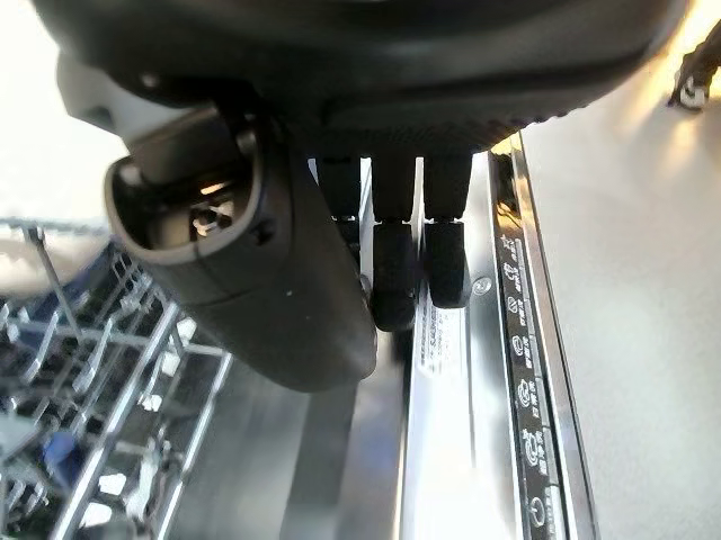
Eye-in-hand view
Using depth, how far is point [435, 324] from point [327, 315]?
approximately 86 mm

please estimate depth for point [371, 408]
approximately 126 mm

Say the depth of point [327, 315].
approximately 77 mm

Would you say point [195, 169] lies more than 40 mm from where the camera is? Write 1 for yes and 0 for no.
1

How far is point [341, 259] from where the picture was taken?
approximately 78 mm

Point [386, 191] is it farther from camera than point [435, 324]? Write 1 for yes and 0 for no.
0

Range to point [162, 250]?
approximately 54 mm

